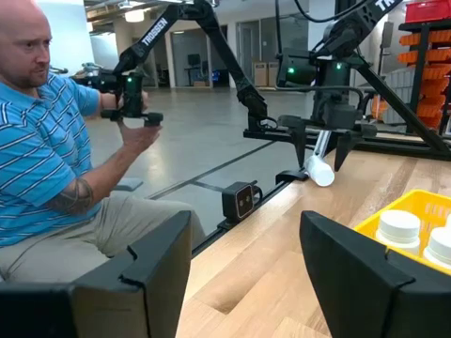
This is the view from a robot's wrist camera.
the bottle at column 398, row 229 side relative to gripper (left/right) - Right.
the shallow bright-yellow plastic basket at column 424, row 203 side relative to gripper (left/right) - Right.
the bottle at column 398, row 229 vertical displacement from gripper boresight, wrist camera - 4.1 inches down.
the shallow bright-yellow plastic basket along-axis offset from the gripper tips - 10.0 inches.
